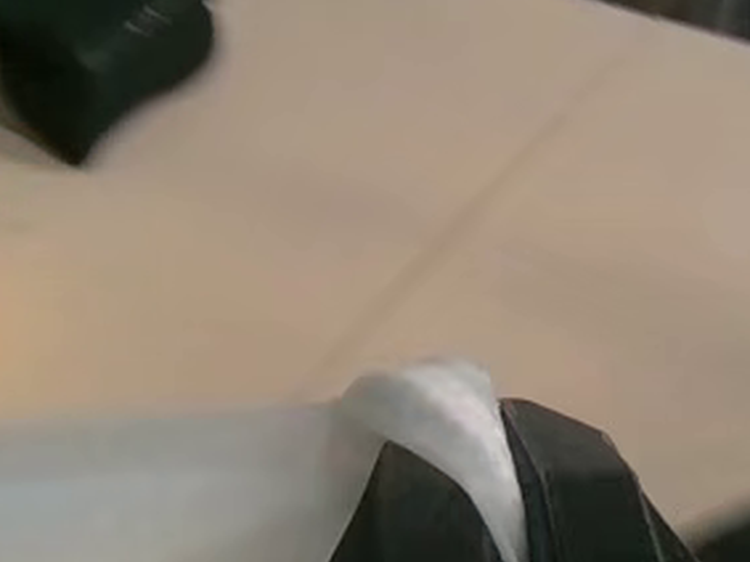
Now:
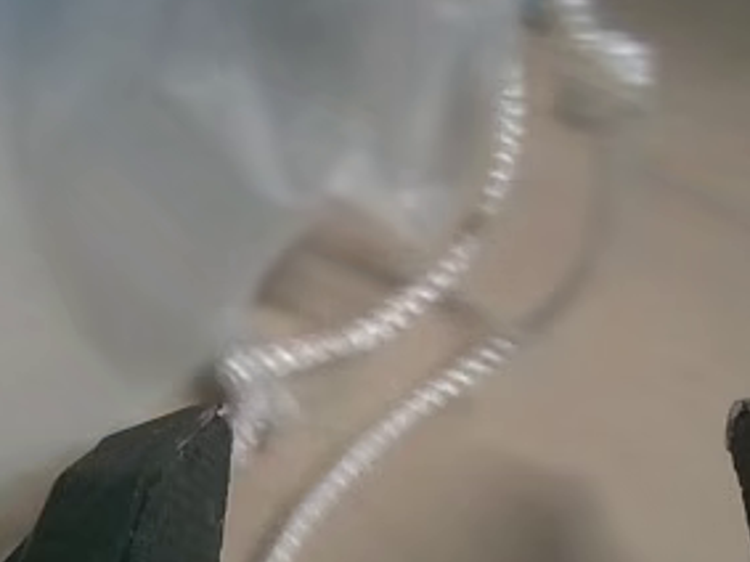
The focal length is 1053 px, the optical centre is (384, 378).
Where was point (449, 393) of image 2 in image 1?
out of view
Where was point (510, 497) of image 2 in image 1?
out of view
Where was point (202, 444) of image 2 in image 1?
on the gripper
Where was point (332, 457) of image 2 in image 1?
out of view
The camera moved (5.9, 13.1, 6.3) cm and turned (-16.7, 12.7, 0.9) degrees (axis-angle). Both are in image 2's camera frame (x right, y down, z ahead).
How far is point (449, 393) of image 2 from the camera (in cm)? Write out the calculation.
Match in image 1: out of view, so can't triangulate
Estimated depth: about 11.9 cm
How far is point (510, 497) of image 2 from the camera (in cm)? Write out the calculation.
Match in image 1: out of view, so can't triangulate
Estimated depth: about 11.2 cm
